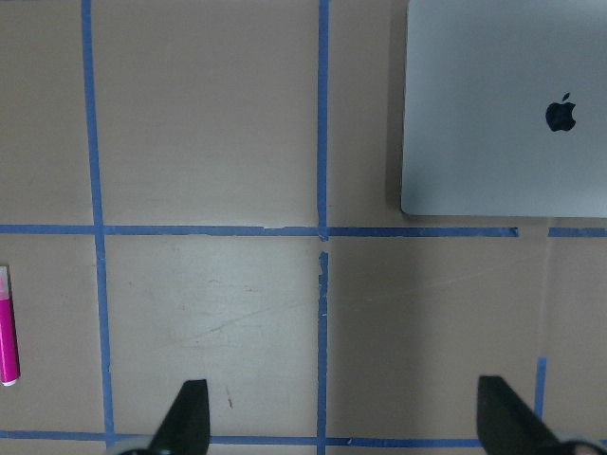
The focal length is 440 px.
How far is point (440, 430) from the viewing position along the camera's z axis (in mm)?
512

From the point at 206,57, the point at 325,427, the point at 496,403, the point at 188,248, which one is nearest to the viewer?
the point at 496,403

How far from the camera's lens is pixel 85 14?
0.437 m

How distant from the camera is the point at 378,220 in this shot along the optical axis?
471mm

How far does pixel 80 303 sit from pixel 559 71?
0.558 meters

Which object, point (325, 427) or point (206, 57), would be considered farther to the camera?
point (325, 427)

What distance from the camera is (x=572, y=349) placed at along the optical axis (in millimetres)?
493

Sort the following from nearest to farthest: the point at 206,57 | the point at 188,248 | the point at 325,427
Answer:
1. the point at 206,57
2. the point at 188,248
3. the point at 325,427

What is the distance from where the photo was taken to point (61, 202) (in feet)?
1.548

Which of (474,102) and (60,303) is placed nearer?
(474,102)

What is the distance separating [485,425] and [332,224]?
13.77 inches

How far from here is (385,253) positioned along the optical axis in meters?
0.477

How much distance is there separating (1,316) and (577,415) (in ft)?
2.143

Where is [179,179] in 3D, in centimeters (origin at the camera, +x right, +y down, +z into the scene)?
(-13.8, -4.9, 46.6)

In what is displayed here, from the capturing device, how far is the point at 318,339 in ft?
1.621

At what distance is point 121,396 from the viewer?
0.508 metres

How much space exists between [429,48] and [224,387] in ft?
1.388

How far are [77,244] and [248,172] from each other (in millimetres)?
203

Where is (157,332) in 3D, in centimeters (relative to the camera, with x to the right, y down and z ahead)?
(-17.1, 11.8, 49.5)

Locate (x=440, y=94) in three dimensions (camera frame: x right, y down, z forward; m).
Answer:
(0.129, -0.132, 0.443)

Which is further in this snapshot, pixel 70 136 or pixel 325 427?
pixel 325 427

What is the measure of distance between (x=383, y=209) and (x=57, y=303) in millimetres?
373

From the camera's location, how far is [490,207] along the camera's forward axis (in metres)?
0.461
